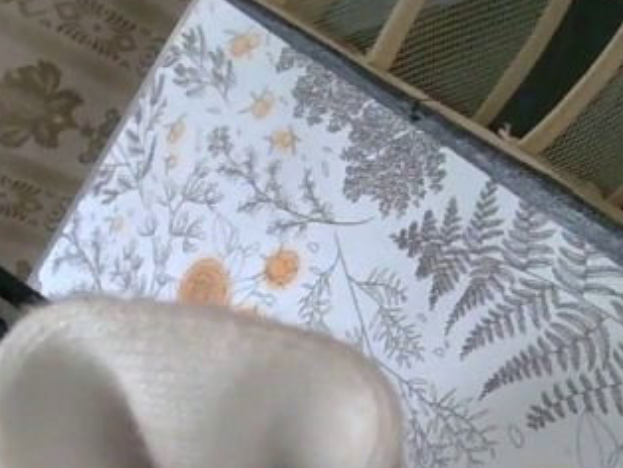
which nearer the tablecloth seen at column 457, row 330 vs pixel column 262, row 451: pixel column 262, row 451
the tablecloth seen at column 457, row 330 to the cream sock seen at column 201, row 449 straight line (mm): 261
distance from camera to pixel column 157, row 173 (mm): 462
